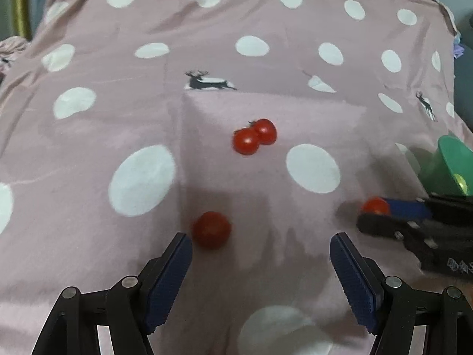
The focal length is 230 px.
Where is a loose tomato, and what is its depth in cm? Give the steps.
Location: (212, 230)
Edge pixels: (199, 217), (224, 244)
Size in the image = √((224 − 199)² + (244 − 217)²) = 37 px
Actual size ≈ 2.8 cm
Distance = focal length × actual size ÷ size in the image = 230 × 2.8 ÷ 37 = 17.4 cm
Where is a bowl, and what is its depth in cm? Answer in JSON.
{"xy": [457, 168], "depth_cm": 29.4}
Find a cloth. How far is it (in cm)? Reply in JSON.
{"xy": [227, 69], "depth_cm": 35.1}
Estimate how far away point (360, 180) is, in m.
0.257
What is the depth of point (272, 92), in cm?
32.6
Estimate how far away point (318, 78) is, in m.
0.373
